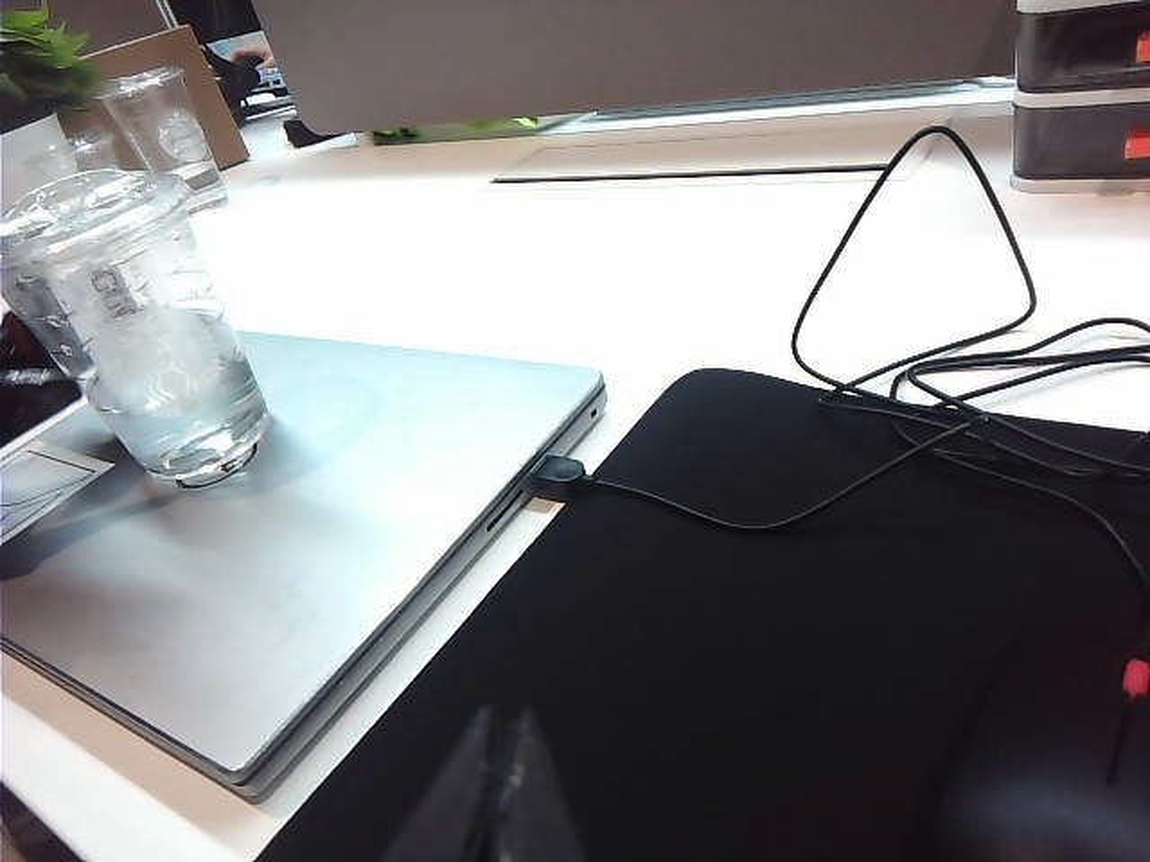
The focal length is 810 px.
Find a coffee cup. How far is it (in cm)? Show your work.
Location: (153, 331)
Edge pixels: (73, 177), (182, 485)
Size in the image = sqrt((182 - 73)**2 + (485 - 177)**2) = 327 px
Actual size ~ 14.8 cm
Depth = focal length * actual size / size in the image = 810 * 14.8 / 327 = 36.7 cm
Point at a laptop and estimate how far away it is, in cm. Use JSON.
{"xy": [344, 541], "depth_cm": 32.5}
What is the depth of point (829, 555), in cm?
28.0
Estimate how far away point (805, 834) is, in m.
0.205
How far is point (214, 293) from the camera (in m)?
0.383
